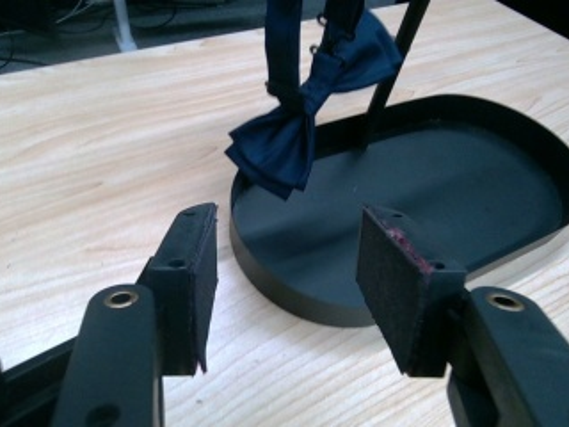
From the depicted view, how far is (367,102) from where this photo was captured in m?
0.401

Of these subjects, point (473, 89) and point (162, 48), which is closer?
point (162, 48)

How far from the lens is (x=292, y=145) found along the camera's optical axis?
22.7 centimetres

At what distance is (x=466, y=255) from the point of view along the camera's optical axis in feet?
0.960

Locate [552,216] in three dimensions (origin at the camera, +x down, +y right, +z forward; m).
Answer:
(0.002, 0.216, 0.331)

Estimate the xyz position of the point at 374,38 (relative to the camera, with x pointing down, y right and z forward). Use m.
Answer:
(-0.098, 0.050, 0.221)

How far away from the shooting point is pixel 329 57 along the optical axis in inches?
8.30

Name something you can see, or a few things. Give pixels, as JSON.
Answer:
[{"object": "dark blue bow tie", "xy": [292, 134]}]

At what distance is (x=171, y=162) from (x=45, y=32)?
1355mm

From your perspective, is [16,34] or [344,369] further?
[16,34]

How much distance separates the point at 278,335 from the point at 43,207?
0.190m

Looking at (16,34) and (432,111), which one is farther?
(16,34)

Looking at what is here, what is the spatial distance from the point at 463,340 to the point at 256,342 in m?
0.175

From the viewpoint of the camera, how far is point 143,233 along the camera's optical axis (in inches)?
10.42

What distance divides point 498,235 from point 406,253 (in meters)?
0.267

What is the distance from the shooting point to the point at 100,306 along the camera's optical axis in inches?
2.48

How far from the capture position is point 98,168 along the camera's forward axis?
29.5cm

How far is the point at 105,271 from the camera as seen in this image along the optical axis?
24.3 centimetres
